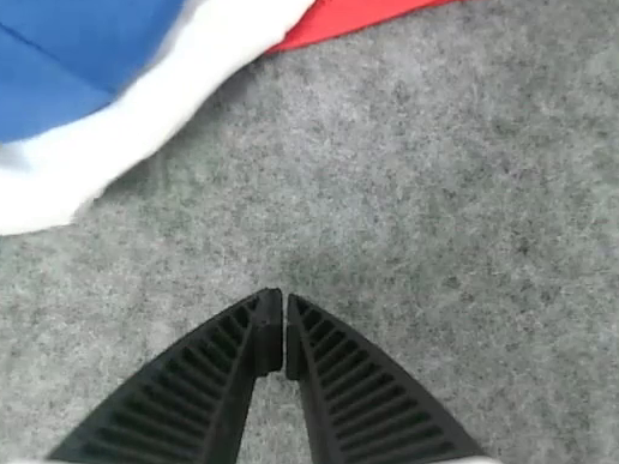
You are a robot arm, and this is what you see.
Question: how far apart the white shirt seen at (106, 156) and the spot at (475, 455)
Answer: 10.1 cm

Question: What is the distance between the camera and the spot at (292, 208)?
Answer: 14.1 cm

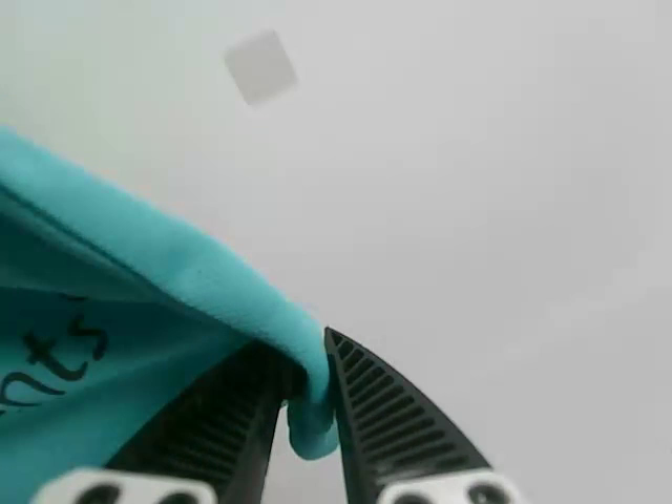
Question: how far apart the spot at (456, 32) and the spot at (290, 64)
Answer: 18.8 cm

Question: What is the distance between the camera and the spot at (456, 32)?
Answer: 52.6 cm

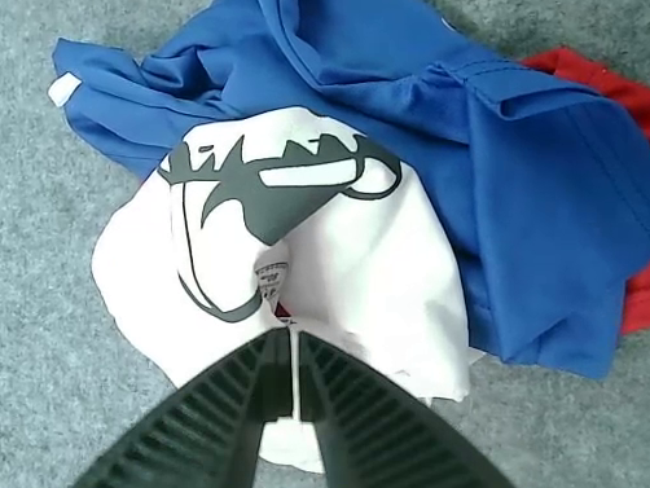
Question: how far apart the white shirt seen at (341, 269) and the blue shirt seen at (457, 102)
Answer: 7.8 cm

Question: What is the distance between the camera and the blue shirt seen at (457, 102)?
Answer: 22.4 cm

